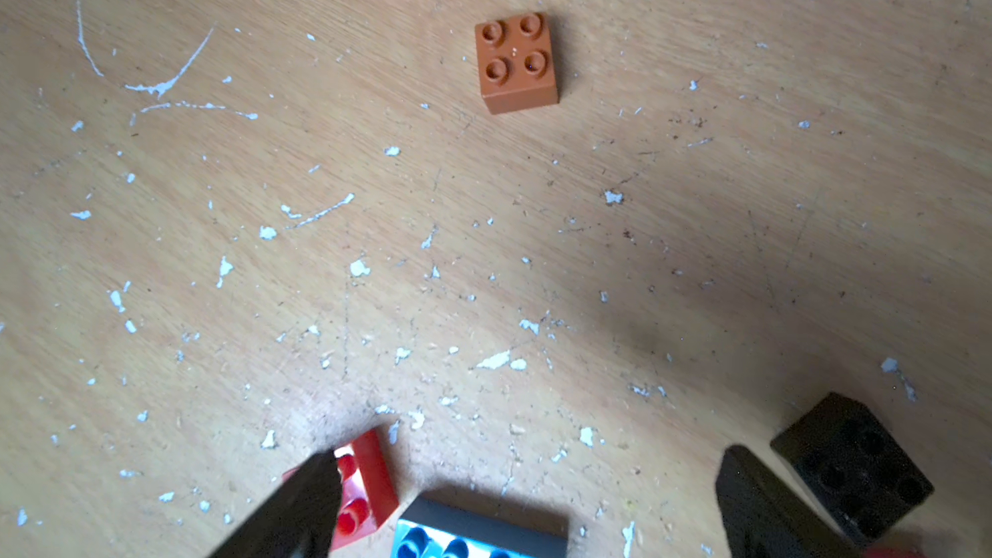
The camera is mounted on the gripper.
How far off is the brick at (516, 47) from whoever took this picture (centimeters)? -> 18.8
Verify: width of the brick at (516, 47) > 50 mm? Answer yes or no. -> No
